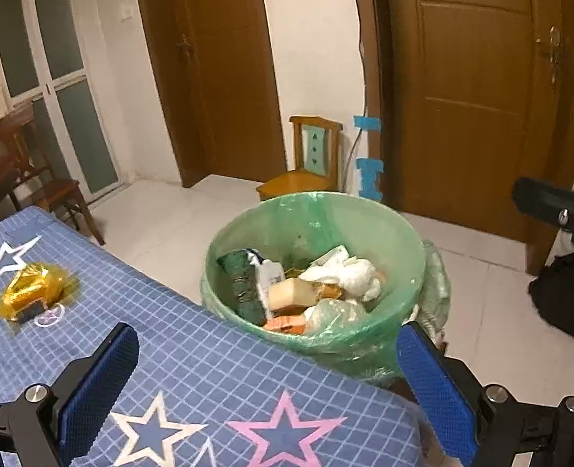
Less than 310cm between the lens and pixel <132, 129>? True or false? Answer: True
How far apart, point to point, are pixel <132, 129> and pixel <167, 188>, in centimeters? A rough figure will do. Answer: 56
Compared with pixel <440, 51>, is pixel <189, 180> farther from the camera? True or false? Answer: True
How far off is pixel <417, 26> from whoever took this picture, in centimeters? A rough figure will do. Answer: 104
Pixel <417, 26> from pixel <98, 220>, distance, in centimeters? A rough figure will do. Answer: 219
